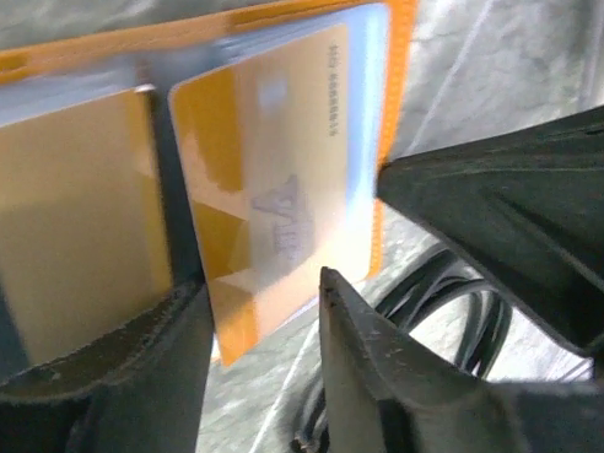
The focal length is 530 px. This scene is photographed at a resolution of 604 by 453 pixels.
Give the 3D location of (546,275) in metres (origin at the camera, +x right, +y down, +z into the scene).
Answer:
(0.074, 0.015, 0.163)

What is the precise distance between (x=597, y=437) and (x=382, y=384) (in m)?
0.040

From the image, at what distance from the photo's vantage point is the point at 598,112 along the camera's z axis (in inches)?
5.90

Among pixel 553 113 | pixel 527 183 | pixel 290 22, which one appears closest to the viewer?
pixel 290 22

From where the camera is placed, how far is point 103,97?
9.8 cm

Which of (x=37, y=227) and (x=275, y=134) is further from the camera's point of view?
(x=275, y=134)

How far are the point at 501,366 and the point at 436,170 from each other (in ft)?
0.870

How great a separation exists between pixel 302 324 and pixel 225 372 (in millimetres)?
34

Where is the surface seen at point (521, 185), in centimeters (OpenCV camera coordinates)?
(6.2, -1.2, 15.2)

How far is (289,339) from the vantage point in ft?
0.641

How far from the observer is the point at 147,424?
8.1 centimetres

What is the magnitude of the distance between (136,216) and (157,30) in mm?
40

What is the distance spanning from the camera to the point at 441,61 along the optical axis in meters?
0.177

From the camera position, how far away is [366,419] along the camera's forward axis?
0.209 ft

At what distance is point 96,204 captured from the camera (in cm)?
10.5

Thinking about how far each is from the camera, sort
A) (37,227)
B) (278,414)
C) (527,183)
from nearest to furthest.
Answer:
(37,227), (527,183), (278,414)

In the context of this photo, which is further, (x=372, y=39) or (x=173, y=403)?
(x=372, y=39)

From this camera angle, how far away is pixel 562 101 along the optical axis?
24.9cm

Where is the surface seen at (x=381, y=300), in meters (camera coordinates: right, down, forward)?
(0.033, 0.031, 0.225)

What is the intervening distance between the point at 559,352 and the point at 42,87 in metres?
0.480

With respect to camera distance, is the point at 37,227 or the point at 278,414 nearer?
the point at 37,227

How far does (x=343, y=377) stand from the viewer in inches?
3.52

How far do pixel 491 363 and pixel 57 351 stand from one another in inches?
10.08
